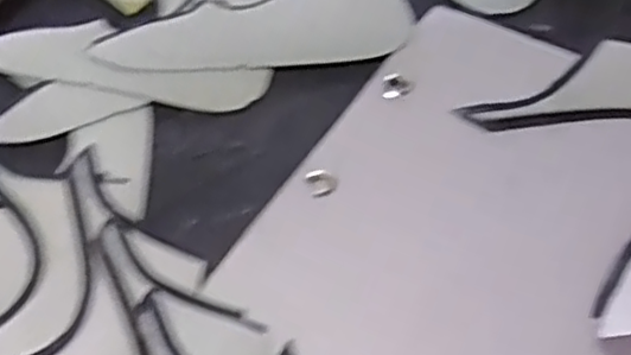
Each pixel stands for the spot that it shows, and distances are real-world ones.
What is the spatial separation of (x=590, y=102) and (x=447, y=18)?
10.0 cm

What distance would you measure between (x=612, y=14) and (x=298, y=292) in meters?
0.25

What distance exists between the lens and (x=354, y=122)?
0.44 meters

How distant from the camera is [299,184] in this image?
1.371 ft

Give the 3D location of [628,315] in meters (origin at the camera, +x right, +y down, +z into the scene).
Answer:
(0.127, 0.056, 0.325)

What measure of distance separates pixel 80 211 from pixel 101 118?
0.07 metres

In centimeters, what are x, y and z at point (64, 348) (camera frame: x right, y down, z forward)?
(-11.4, 7.7, 35.9)

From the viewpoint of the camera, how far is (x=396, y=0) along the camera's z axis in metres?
0.50

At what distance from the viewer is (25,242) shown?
404 millimetres

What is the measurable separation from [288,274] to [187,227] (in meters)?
0.06

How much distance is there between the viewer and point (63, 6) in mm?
531

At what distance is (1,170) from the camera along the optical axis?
0.44 m

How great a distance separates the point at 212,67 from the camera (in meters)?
0.47

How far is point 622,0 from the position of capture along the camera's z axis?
1.562ft

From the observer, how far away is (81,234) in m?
0.40

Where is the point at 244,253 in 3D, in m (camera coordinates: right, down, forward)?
(-0.035, 0.037, 0.391)
